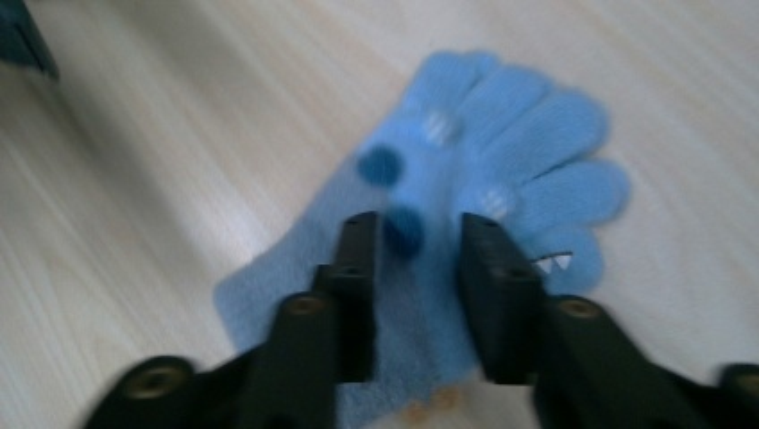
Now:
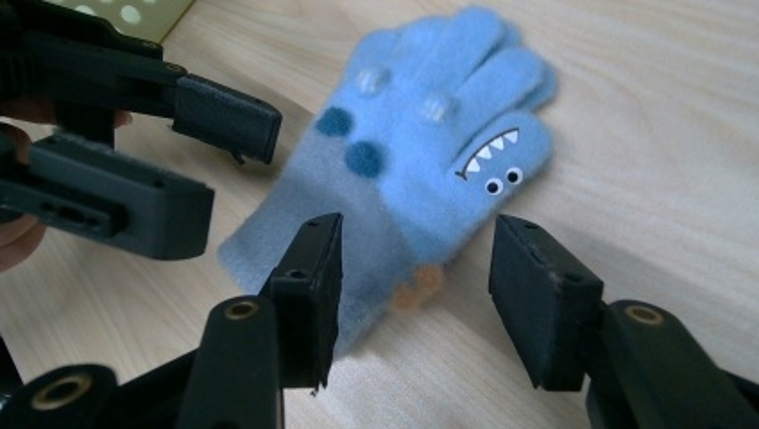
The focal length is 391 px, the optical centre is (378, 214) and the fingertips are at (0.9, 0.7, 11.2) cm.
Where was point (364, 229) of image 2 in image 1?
[394, 316]
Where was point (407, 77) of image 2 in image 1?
[480, 145]
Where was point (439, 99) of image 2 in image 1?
[505, 197]
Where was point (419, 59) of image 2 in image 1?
[499, 128]
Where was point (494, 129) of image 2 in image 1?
[548, 246]
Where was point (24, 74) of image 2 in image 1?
out of view
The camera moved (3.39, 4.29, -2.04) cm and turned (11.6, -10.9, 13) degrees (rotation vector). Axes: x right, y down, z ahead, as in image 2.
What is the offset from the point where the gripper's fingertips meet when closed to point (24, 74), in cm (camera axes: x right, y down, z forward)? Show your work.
Match in image 1: out of view, so can't triangulate
Depth ≈ 12.9 cm
Right of the camera = (x − centre x) × depth ÷ focal length = (24 − 378) × 12.9 ÷ 391 = -11.7 cm
Down from the camera = (y − centre y) × depth ÷ focal length = (74 − 214) × 12.9 ÷ 391 = -4.6 cm
From the fingertips = (right, down, depth) − fingertips = (-11.7, -4.6, 12.9) − (0.9, 0.7, 11.2) = (-12.6, -5.3, 1.7) cm
Between the fingers? no
